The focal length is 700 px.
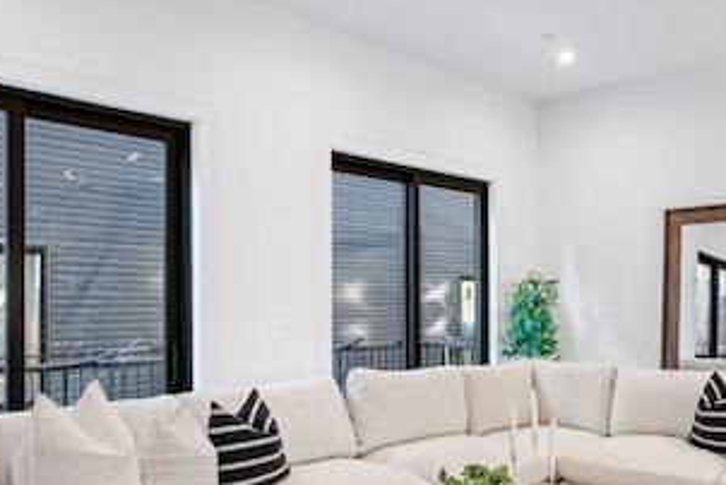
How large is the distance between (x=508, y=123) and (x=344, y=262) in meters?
2.01

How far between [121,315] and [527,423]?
2539 millimetres

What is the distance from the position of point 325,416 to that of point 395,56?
2.67m

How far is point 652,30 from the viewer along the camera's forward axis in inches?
178

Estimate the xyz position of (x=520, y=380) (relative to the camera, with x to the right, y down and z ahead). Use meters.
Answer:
(1.08, 0.94, 4.61)

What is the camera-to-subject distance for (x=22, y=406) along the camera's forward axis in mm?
3592

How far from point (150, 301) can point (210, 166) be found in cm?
82

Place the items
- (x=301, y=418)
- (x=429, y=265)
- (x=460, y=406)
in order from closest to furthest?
(x=301, y=418)
(x=460, y=406)
(x=429, y=265)

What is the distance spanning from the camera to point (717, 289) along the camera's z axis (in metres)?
4.85

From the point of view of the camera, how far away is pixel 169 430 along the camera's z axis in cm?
286

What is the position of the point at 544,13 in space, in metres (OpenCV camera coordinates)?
(1.14, -1.39, 4.36)

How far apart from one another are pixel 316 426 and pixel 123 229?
4.94 ft

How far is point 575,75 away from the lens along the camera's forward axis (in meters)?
5.45

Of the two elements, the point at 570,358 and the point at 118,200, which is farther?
the point at 570,358

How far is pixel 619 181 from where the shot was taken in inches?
217

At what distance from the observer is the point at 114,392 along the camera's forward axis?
3964mm

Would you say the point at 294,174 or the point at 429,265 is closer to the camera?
the point at 294,174

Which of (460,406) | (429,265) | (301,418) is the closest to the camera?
(301,418)

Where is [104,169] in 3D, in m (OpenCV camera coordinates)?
(-1.32, -0.36, 4.03)

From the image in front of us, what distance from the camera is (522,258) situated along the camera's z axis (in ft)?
19.5

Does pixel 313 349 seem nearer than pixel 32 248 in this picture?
No

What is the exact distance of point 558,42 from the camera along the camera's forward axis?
15.7 ft

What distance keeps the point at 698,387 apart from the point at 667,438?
354 millimetres
